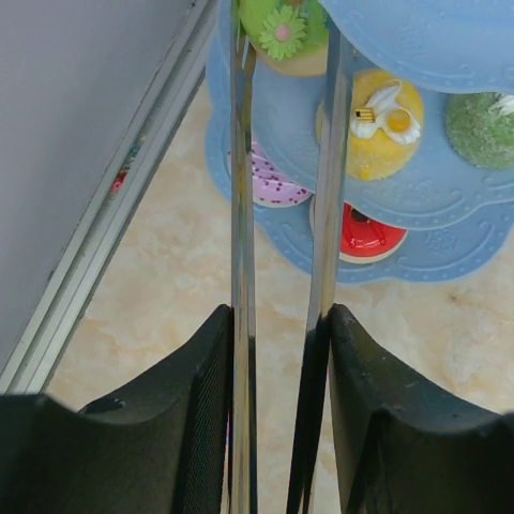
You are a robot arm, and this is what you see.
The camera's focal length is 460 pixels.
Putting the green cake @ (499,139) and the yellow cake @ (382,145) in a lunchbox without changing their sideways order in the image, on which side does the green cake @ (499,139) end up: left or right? Right.
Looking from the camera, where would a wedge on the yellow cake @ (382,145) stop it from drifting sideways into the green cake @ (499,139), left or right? Right.
